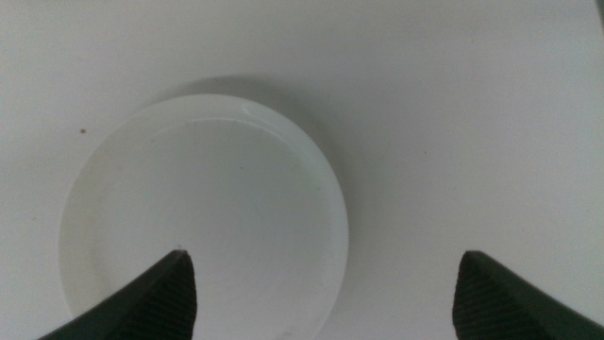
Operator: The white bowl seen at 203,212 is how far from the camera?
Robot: about 289 millimeters
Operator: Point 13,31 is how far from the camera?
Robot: about 318 millimeters
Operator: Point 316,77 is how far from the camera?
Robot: about 299 millimeters
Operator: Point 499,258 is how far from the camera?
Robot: about 276 millimeters
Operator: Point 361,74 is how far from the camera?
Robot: about 297 millimeters
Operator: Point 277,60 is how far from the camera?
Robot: about 304 millimeters
